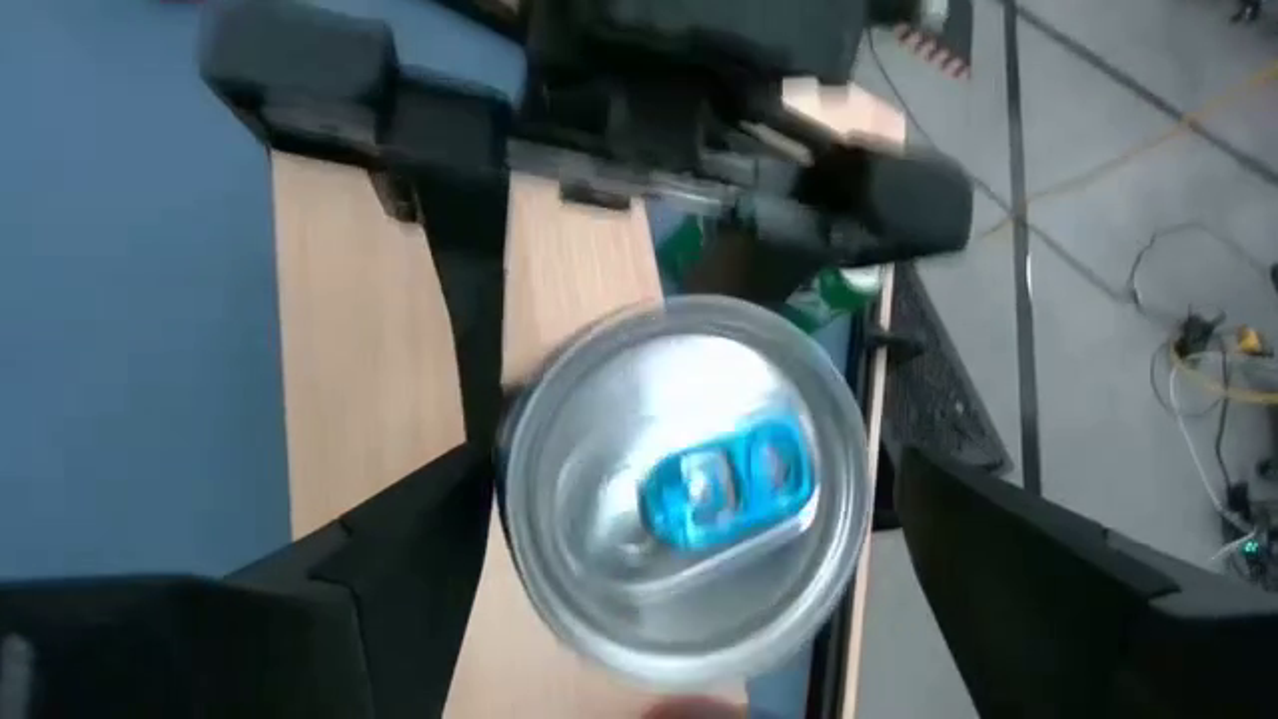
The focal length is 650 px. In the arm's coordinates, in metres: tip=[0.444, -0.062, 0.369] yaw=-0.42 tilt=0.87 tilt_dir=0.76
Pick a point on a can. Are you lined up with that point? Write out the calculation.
Can: pixel (685, 478)
Going straight down, the gripper lands at: (707, 472)
Gap right in the image ≈ -0.010 m
Gap up in the image ≈ -0.004 m
Image right, in the arm's axes = (cos(yaw), sin(yaw)) = (cos(-0.42), sin(-0.42)) = (0.913, -0.408)
Image up, in the arm's axes = (-sin(yaw), cos(yaw)) = (0.408, 0.913)
Move = gap right × image right + gap up × image up = -0.010 × (0.913, -0.408) + (-0.004) × (0.408, 0.913) = (-0.011, 0.000) m
Goal = tip + move = (0.444, -0.062) + (-0.011, 0.000) = (0.433, -0.062) m
Distance to move = √((-0.011)² + 0.000²) = 0.011 m
Lined up (within 0.02 m)? 0.011 < 0.02, so yes
